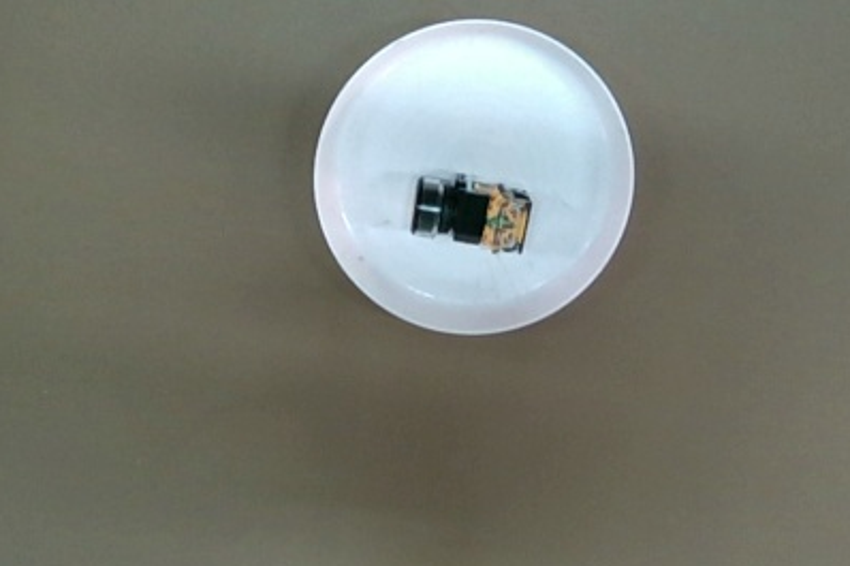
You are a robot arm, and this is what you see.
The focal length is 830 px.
### I'm about to grab the white plate. How wide is it?
Approximately 18.5 centimeters

